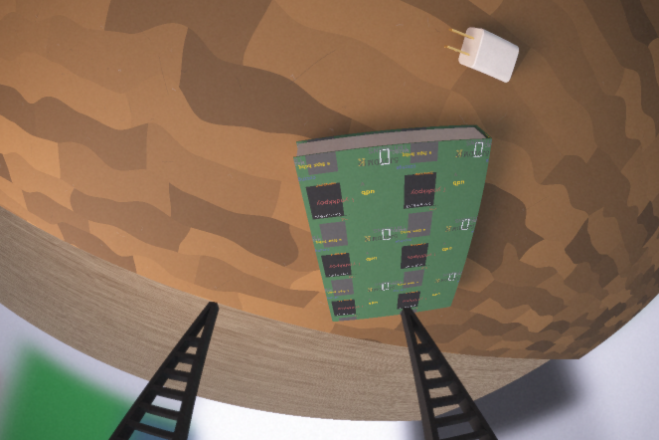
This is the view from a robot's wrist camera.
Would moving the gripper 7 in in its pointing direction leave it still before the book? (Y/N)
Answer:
N
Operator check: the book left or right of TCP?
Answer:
Right
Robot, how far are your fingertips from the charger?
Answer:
7.5 in
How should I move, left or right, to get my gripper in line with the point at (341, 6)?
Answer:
Right
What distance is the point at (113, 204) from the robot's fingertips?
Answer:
10.3 in
